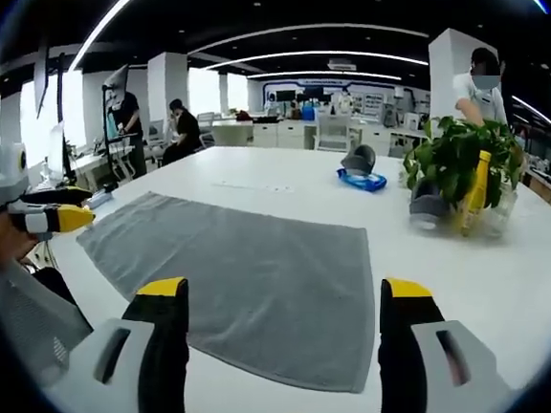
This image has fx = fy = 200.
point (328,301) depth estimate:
26.2 centimetres
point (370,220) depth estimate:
44.6 centimetres
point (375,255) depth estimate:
33.8 centimetres
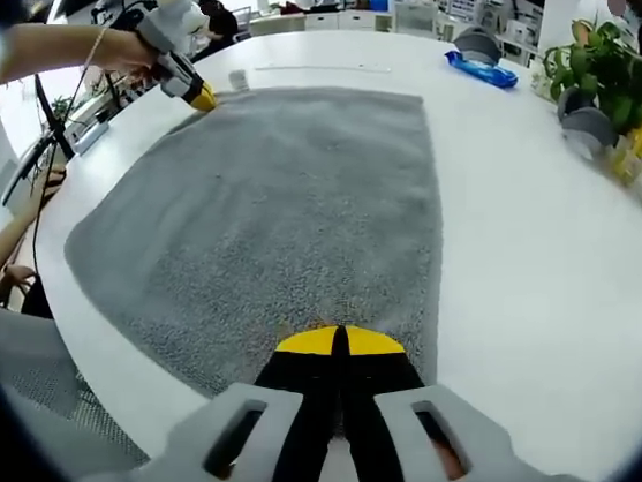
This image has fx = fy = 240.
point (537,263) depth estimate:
12.9 centimetres
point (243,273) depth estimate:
14.6 centimetres
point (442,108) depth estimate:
25.7 centimetres
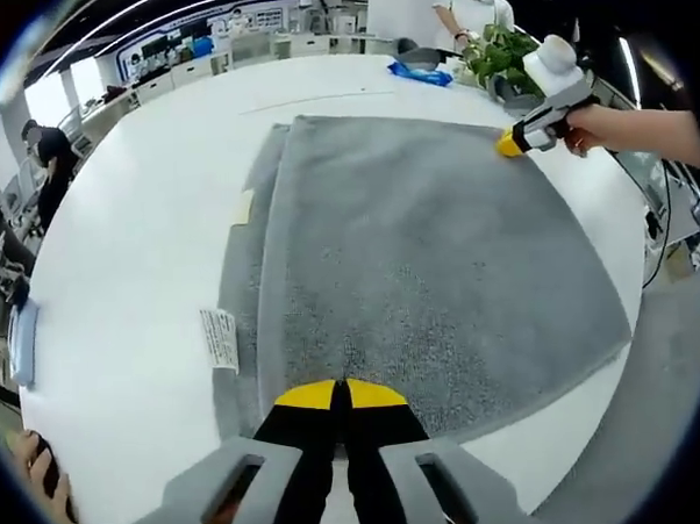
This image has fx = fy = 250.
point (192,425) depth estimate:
9.7 centimetres
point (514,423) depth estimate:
9.8 centimetres
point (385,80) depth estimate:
46.6 centimetres
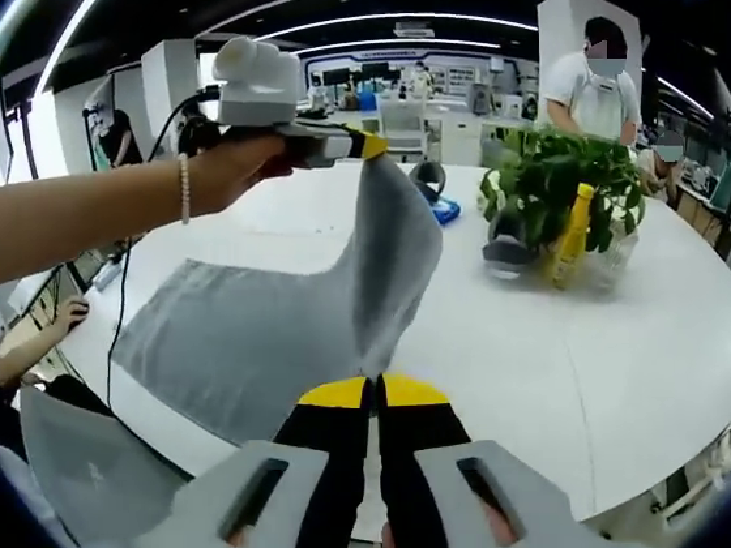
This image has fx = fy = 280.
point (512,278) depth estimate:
49.6 centimetres
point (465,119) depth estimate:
236.9 centimetres
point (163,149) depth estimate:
304.0 centimetres
